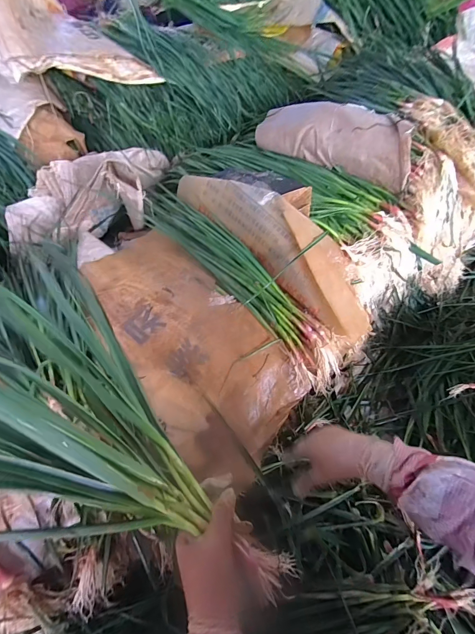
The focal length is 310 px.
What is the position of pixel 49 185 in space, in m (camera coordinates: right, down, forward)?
(-0.517, -0.359, 0.857)

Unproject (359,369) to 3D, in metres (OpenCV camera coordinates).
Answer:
(0.339, 0.148, 0.870)

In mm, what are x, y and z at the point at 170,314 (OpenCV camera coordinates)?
(-137, -4, 631)

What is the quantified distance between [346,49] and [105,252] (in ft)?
4.42

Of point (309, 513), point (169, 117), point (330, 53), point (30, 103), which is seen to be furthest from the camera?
point (330, 53)

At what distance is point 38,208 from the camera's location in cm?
84.6

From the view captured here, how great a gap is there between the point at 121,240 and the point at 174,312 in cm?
31.6

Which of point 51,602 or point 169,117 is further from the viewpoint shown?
point 169,117

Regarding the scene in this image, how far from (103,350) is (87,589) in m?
0.37

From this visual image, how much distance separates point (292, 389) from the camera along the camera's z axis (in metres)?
0.65

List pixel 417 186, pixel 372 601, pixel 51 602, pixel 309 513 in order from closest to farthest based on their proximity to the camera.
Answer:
pixel 51 602 → pixel 372 601 → pixel 309 513 → pixel 417 186

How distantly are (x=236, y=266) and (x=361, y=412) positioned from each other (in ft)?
1.66

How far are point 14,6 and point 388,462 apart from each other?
1.44m

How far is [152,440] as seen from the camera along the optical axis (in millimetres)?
379

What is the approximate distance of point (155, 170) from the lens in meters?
0.99

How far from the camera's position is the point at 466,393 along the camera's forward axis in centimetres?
73.6

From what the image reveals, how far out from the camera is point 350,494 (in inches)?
25.69

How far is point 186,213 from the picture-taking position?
0.76m

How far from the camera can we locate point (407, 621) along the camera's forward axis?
1.642 feet

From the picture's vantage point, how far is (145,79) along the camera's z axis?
97.1 cm

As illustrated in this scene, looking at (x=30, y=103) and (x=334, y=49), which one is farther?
(x=334, y=49)

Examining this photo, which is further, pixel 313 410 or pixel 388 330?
pixel 388 330

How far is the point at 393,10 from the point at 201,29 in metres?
0.83
